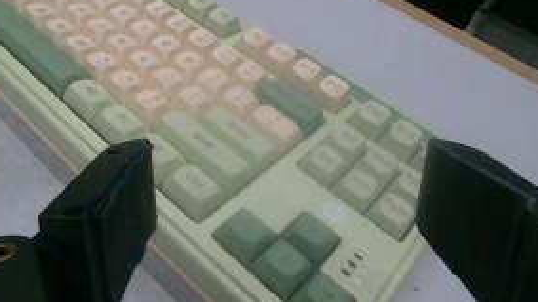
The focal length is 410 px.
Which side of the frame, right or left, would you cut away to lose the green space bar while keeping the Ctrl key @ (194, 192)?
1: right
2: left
2

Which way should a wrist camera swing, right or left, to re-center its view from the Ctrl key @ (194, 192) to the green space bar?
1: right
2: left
2

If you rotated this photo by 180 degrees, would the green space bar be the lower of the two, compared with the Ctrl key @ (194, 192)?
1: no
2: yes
2

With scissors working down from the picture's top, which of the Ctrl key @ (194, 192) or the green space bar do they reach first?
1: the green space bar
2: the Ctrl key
1

